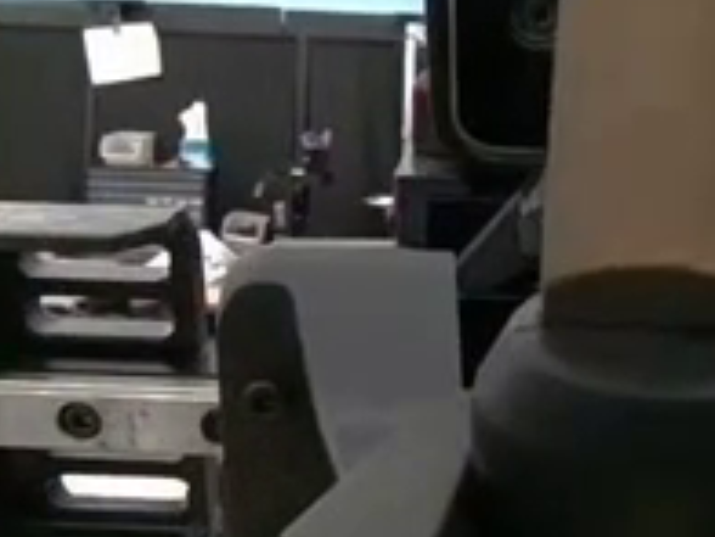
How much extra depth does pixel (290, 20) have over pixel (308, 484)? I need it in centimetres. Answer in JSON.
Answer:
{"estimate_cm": 493.5}
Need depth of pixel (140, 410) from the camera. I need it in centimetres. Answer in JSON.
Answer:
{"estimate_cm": 16.9}
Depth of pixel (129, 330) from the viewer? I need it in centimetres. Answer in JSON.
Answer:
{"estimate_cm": 17.7}
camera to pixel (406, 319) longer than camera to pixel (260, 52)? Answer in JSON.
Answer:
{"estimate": false}
